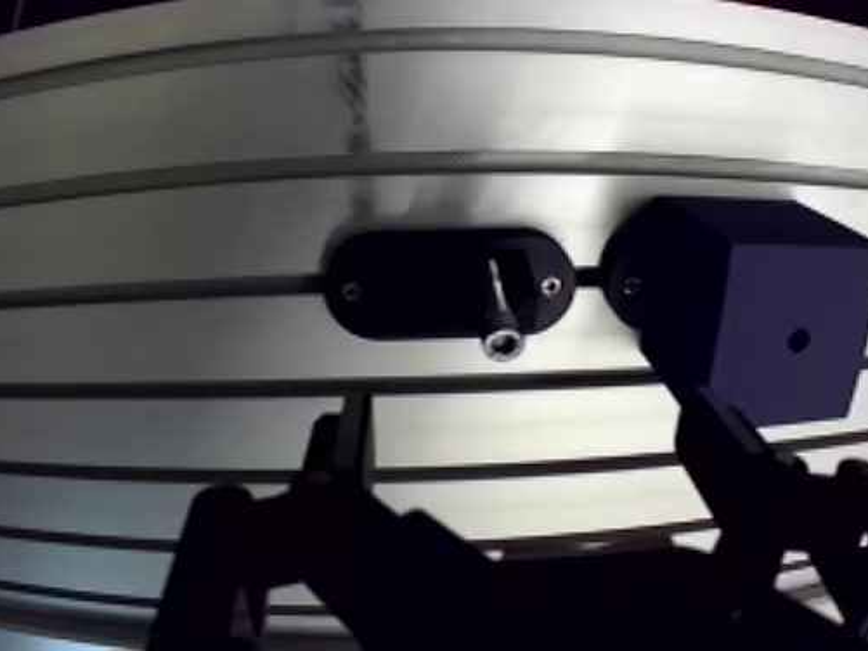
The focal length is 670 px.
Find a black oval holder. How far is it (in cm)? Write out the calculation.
Pixel: (409, 284)
Edges: (323, 293), (574, 293)
Apparent span = 574 - 323 = 251 px
True span ≈ 10.4 cm
Depth = focal length · true span / apparent span = 670 · 10.4 / 251 = 27.8 cm
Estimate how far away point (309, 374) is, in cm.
29.8
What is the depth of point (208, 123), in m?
0.251
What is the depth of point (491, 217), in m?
0.271
